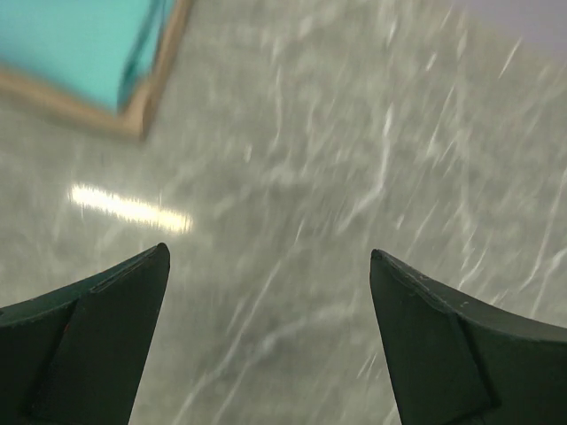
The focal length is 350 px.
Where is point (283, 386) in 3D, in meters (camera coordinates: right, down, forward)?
(0.001, 0.160, 0.321)

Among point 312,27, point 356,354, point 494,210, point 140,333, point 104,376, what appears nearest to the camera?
point 104,376

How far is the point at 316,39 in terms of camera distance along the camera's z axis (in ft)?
1.221

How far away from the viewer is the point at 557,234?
1.441 ft

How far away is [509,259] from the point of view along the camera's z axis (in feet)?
1.353

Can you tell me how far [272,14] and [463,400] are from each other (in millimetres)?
384

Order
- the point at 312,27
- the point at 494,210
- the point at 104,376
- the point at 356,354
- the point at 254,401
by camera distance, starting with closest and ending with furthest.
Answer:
1. the point at 104,376
2. the point at 254,401
3. the point at 356,354
4. the point at 312,27
5. the point at 494,210

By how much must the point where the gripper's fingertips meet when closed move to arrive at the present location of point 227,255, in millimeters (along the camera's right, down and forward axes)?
(-45, 20, 171)

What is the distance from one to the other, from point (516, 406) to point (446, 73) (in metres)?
0.441

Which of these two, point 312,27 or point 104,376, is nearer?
point 104,376

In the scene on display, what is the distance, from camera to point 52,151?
11.38 inches

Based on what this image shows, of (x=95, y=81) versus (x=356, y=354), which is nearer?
(x=95, y=81)

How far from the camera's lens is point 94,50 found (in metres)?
0.255

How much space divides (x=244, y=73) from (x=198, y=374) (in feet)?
0.936

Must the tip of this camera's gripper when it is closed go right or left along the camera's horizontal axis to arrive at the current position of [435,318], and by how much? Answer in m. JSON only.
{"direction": "right", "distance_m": 0.044}

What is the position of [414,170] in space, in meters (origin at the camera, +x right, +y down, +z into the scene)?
(0.148, -0.050, 0.388)

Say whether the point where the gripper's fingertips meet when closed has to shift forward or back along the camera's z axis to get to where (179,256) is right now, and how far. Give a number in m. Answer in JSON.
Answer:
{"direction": "forward", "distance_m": 0.159}

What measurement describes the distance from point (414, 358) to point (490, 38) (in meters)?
0.495

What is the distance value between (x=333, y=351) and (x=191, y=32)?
341 millimetres

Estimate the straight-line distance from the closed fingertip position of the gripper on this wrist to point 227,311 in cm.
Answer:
18.4

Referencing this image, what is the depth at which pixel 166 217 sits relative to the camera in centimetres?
30.9

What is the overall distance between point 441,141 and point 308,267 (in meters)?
0.221

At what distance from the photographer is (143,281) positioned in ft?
0.401

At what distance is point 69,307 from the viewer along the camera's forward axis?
8.2 cm

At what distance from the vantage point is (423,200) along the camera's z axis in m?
0.387

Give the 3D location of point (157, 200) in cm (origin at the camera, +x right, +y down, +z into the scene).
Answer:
(-11.1, -1.3, 30.8)

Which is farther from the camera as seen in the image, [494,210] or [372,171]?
[494,210]
